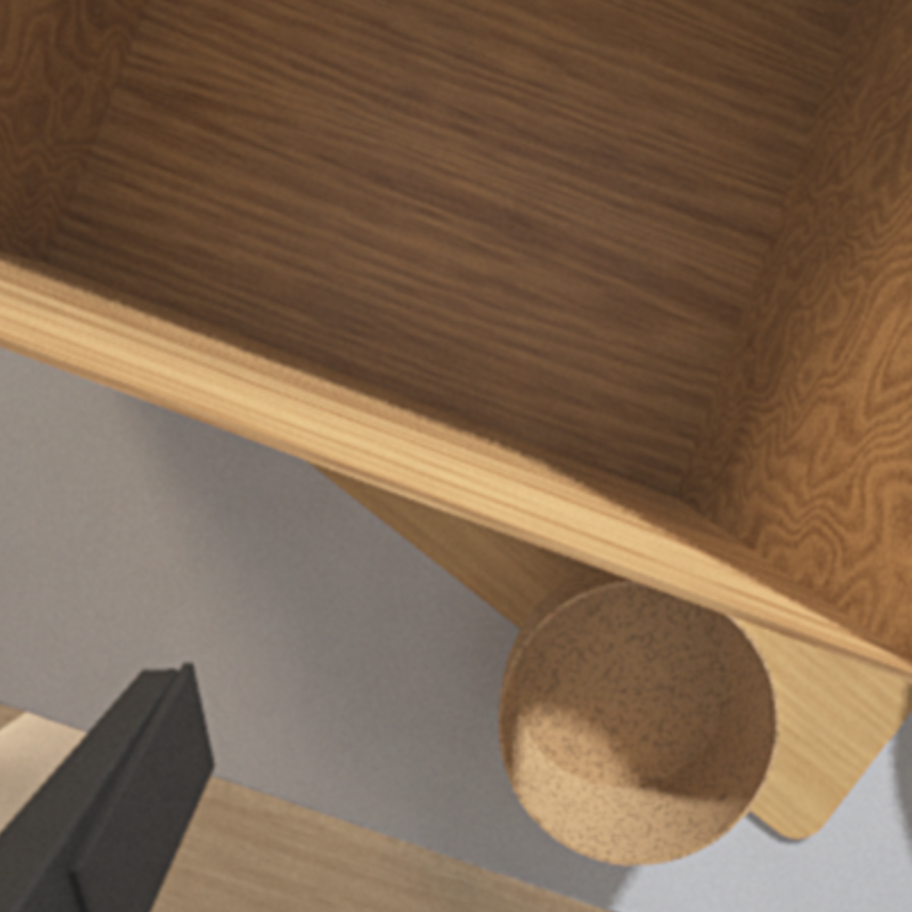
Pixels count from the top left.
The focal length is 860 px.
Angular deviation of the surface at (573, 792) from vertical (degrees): 9 deg
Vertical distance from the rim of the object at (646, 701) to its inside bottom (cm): 4.8 centimetres
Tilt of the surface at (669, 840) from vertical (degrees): 2 deg
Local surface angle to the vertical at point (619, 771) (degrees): 90 deg
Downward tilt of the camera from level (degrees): 84 deg
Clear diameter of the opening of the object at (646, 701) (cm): 10.0 centimetres
